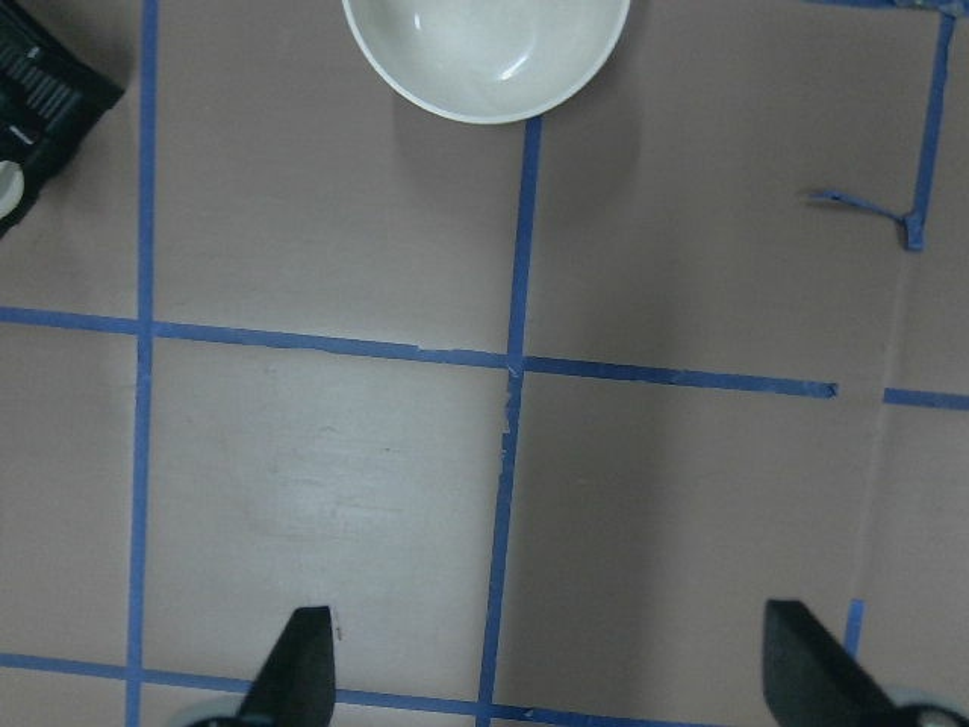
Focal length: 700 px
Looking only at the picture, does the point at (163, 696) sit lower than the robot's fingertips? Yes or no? yes
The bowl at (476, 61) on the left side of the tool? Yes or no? yes
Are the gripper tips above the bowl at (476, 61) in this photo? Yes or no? no
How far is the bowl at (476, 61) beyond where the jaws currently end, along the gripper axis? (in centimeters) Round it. 29 cm
